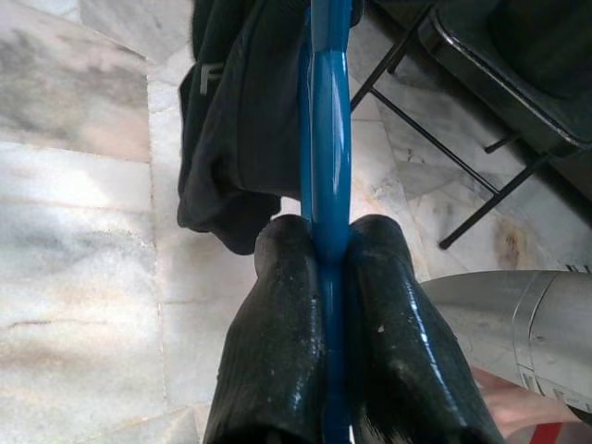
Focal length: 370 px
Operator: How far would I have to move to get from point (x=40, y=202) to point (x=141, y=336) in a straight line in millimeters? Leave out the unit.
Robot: 304
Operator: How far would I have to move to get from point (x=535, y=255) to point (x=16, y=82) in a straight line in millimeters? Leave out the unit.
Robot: 1316
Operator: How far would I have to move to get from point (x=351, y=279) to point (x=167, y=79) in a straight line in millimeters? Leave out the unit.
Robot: 902
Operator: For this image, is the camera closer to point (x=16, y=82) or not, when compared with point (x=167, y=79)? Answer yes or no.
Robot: yes
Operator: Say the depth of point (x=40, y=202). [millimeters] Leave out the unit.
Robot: 658
